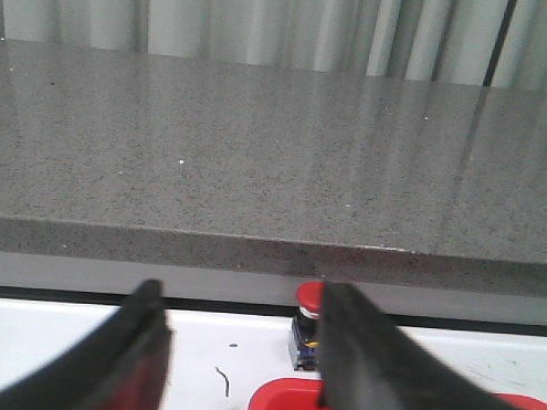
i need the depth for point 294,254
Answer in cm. ~53.4 cm
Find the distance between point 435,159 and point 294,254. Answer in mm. ~321 mm
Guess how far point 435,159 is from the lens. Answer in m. ~0.757 m
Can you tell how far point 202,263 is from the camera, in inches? ~21.1 in
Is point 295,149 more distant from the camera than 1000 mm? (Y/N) N
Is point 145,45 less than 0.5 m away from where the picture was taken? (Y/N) N
